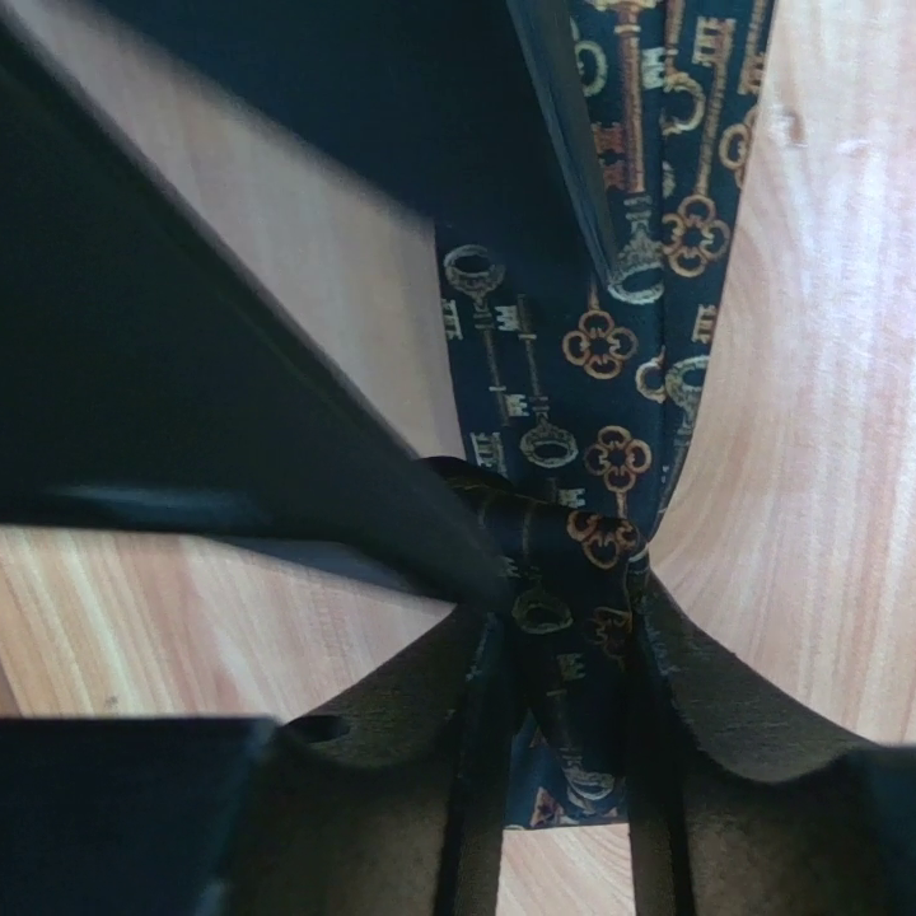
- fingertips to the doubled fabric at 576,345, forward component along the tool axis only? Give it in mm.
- roughly 10 mm
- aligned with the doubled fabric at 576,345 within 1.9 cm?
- no
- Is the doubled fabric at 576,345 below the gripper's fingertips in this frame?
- no
